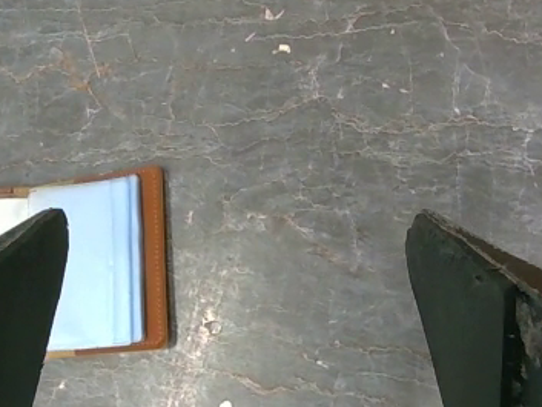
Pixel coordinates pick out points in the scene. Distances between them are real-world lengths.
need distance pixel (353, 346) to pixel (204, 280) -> Approximately 8.8 cm.
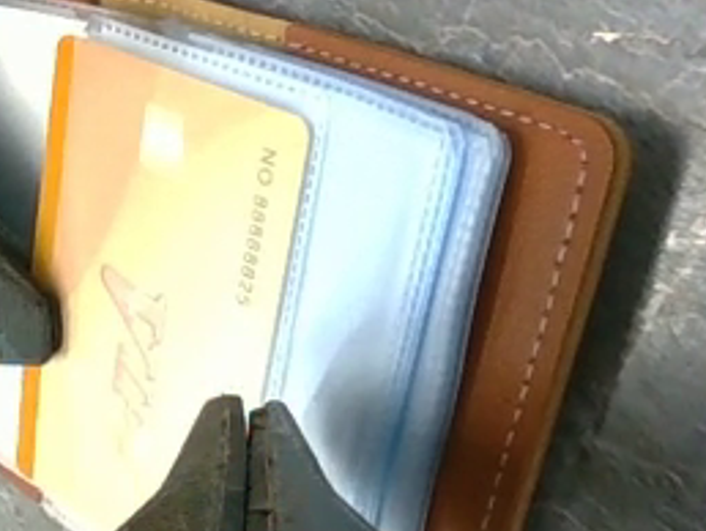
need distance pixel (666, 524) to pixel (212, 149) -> Approximately 8.1 cm.
